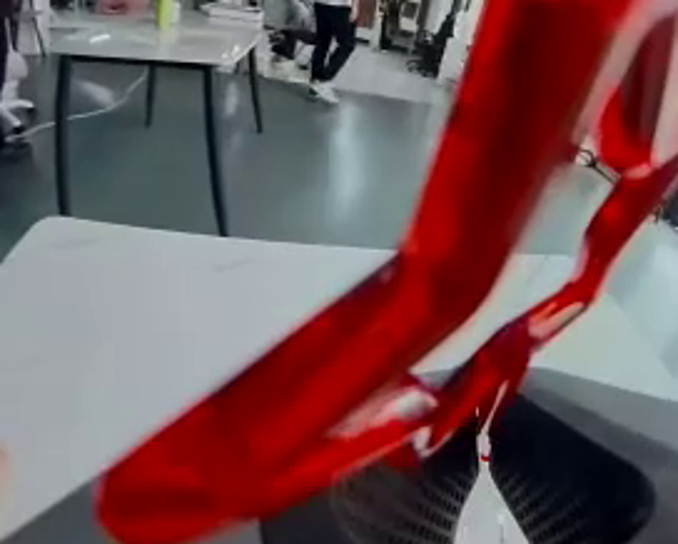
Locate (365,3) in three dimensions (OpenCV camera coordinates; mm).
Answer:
(138, -3639, 4450)

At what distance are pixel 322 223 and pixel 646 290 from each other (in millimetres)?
1770

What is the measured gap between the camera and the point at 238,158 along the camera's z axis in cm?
228.6

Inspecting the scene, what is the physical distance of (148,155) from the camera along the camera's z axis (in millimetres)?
2067

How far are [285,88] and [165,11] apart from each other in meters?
2.415

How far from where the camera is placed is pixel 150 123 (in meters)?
2.319

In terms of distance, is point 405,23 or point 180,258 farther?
point 405,23

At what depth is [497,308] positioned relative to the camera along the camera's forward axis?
0.400 metres

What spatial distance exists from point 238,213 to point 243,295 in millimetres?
1571

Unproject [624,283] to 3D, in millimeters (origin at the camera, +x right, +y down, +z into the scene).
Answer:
(1493, 130, 1657)

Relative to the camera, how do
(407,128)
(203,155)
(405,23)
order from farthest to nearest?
1. (405,23)
2. (407,128)
3. (203,155)

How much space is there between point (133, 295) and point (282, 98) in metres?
3.308

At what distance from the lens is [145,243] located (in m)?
0.427

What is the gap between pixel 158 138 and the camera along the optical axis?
2.236 metres

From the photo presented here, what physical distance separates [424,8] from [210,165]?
4.733 meters

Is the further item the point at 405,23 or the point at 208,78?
the point at 405,23

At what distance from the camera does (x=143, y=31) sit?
1.286 metres

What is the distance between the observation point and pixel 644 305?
1.519m

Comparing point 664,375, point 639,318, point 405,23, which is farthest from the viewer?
point 405,23

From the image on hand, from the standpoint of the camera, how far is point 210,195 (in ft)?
6.085

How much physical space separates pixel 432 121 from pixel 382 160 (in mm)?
1260

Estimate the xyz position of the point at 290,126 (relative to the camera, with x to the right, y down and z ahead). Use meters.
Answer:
(-0.405, -1.071, 2.793)

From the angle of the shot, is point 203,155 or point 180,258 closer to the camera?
point 180,258
